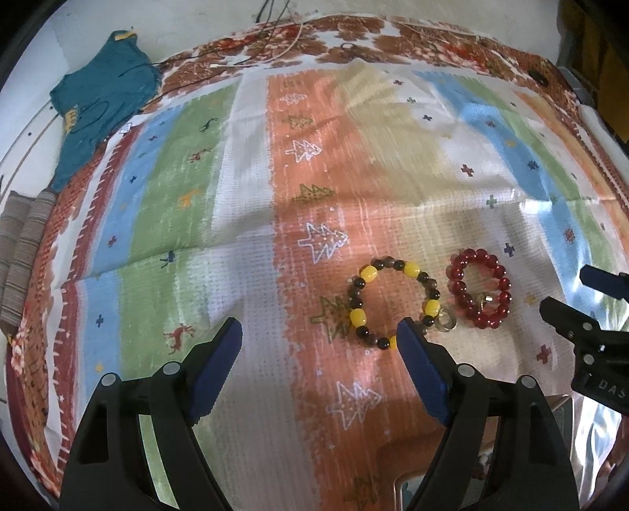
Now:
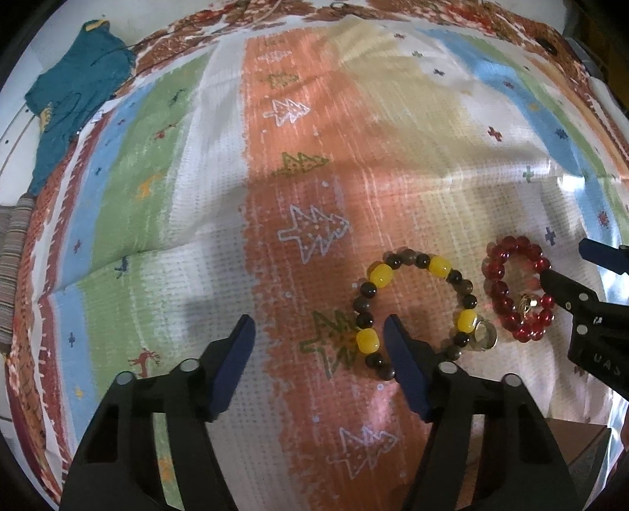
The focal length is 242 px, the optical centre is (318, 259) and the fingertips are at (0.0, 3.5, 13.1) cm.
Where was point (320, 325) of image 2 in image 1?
[325, 305]
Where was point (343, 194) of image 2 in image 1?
[344, 217]
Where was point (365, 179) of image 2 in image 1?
[360, 207]
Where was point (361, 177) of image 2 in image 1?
[357, 205]
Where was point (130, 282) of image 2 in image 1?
[176, 269]
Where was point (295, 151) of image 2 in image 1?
[309, 183]
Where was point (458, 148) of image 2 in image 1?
[432, 184]
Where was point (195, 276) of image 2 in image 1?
[234, 268]
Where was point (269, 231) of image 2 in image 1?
[291, 239]
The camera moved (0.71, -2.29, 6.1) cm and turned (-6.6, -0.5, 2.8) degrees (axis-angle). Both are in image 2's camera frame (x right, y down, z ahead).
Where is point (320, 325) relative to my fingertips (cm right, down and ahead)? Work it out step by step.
Match in image 1: (325, 305)
Lens distortion: small
With the camera's turn undone = (325, 305) rotated by (6.6, 0.5, -2.8) degrees = (329, 276)
Disparity in y = 276 - 325 = -49 px
Pixels from centre = 276 - 259 = 17 px
Depth = (focal length * move down - pixels from centre * move ahead) / disparity = (242 * (-2.29) - 17 * 6.1) / (-49) = (-554.18 - 103.7) / (-49) = -657.88 / (-49) = 13.4 cm
Right of the camera = (x - centre x) * depth / focal length = (320 - 318) * 13.4 / 242 = 0.1 cm
Down from the camera = (y - centre y) * depth / focal length = (325 - 259) * 13.4 / 242 = 3.7 cm
From the fingertips = (right, down, depth) - fingertips = (0.1, 3.7, 13.4) - (0.0, 3.5, 13.1) = (0.1, 0.2, 0.3) cm
Between the fingers? yes
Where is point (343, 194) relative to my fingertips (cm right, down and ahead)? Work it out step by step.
Match in image 1: (344, 217)
Lens distortion: small
With the camera's turn undone = (344, 217) rotated by (6.6, 0.5, -2.8) degrees = (344, 186)
Disparity in y = 186 - 194 = -8 px, too small to triangulate
Depth ~ 15.1 cm
Right of the camera = (x - centre x) * depth / focal length = (343 - 318) * 15.1 / 242 = 1.6 cm
Down from the camera = (y - centre y) * depth / focal length = (194 - 259) * 15.1 / 242 = -4.1 cm
From the fingertips = (right, down, depth) - fingertips = (1.6, -4.1, 15.1) - (0.0, 3.5, 13.1) = (1.6, -7.6, 2.0) cm
Between the fingers? no
